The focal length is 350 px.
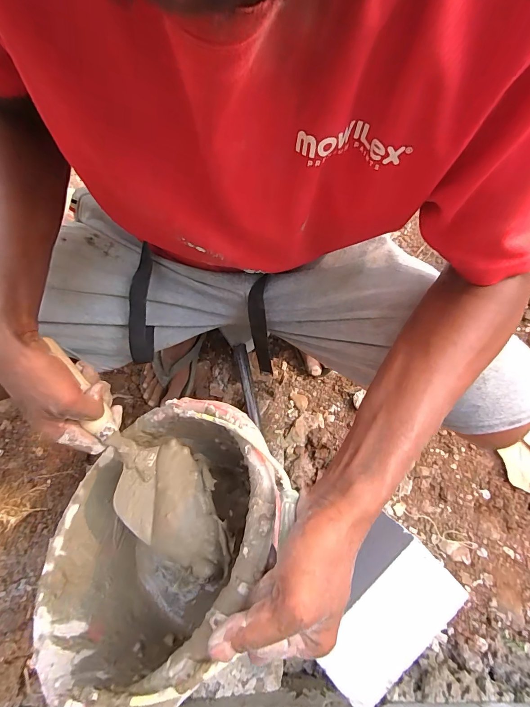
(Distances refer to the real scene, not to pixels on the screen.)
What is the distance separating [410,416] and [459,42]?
0.223 metres

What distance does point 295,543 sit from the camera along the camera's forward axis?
228mm

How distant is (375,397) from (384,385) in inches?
0.49

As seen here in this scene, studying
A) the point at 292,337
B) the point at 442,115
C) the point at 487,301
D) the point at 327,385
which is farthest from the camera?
the point at 327,385

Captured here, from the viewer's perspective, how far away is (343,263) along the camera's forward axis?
43.4cm

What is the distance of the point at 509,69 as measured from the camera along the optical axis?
16.4cm

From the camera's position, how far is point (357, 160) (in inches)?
9.40

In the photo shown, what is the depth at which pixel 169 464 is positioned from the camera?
38.5 centimetres

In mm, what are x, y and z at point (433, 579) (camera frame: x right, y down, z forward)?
(216, 289, 445)

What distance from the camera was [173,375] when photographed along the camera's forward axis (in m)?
0.686

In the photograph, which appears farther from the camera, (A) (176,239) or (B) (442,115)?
(A) (176,239)

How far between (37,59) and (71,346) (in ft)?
1.052

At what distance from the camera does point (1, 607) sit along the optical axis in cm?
51.7

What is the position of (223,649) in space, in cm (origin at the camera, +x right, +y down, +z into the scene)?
(-2.6, 18.7, 22.0)

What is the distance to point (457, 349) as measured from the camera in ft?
0.923

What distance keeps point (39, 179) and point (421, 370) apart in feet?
1.328

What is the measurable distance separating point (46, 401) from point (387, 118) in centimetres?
33.9

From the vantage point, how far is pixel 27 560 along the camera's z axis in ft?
1.799

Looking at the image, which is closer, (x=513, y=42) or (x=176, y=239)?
(x=513, y=42)

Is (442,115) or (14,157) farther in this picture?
(14,157)

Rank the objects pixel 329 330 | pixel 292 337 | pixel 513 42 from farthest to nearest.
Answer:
pixel 292 337
pixel 329 330
pixel 513 42

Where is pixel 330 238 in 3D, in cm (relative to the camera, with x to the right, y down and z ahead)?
(6.5, -11.5, 34.7)

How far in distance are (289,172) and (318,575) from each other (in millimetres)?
272
